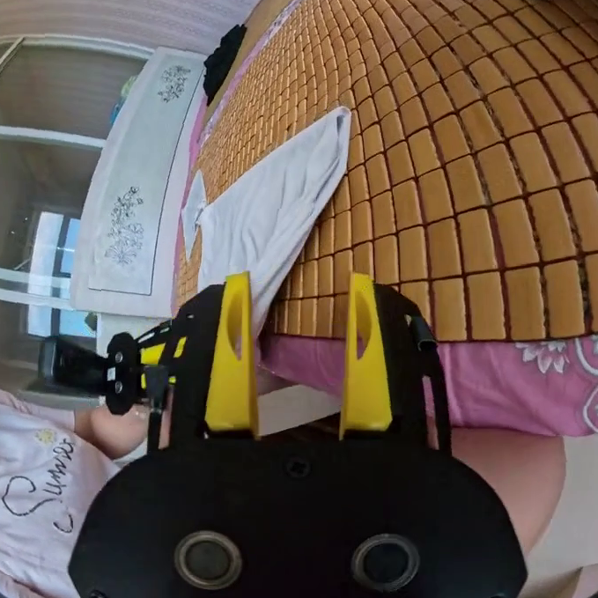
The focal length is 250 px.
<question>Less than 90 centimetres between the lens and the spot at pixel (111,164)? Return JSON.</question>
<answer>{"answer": false}</answer>
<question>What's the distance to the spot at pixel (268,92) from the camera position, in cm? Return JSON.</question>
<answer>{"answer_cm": 52.0}</answer>
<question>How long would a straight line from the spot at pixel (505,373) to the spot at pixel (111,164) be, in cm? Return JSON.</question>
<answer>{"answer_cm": 193.4}</answer>
